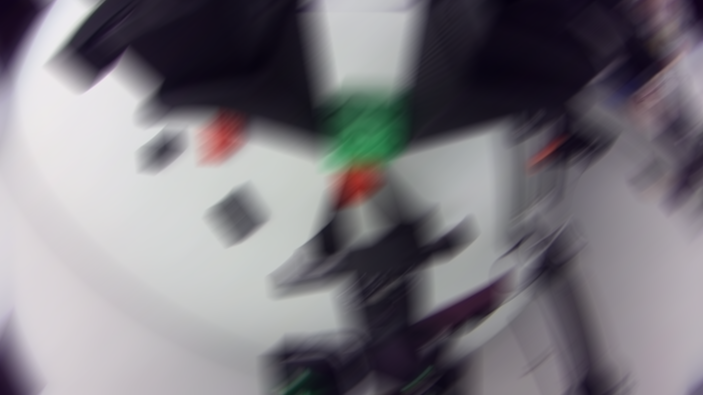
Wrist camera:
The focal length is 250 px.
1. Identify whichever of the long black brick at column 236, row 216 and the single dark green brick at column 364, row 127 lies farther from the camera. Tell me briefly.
The long black brick is the more distant one.
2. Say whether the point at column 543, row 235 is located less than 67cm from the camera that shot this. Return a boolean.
True
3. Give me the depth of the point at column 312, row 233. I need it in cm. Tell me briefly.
The camera is 37.3cm from the point at column 312, row 233.
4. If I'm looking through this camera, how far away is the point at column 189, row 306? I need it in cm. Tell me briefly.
The point at column 189, row 306 sits about 46.6cm away.
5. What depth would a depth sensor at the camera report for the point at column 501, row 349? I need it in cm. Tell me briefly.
It's about 211.0cm away.
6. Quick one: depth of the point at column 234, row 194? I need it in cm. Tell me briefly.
Close to 29.7cm.
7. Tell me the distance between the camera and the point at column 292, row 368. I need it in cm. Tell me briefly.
It's about 14.2cm away.
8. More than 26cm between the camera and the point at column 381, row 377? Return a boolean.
False
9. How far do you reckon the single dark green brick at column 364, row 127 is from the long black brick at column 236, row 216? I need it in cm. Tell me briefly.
roughly 26.3cm
